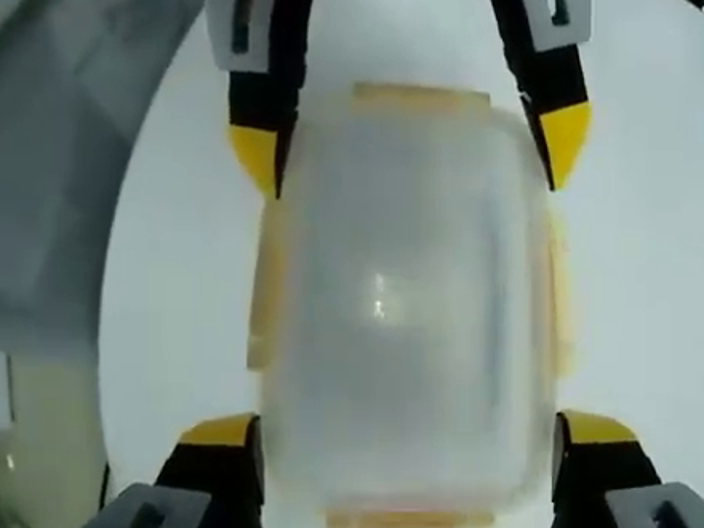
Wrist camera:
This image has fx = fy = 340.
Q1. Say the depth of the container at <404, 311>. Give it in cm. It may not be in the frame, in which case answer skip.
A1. Approximately 14.5 centimetres.

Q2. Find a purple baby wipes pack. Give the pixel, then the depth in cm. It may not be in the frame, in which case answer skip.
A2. skip

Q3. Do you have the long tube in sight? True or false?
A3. false

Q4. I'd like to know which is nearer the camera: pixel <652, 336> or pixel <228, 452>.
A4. Pixel <228, 452>, I think.

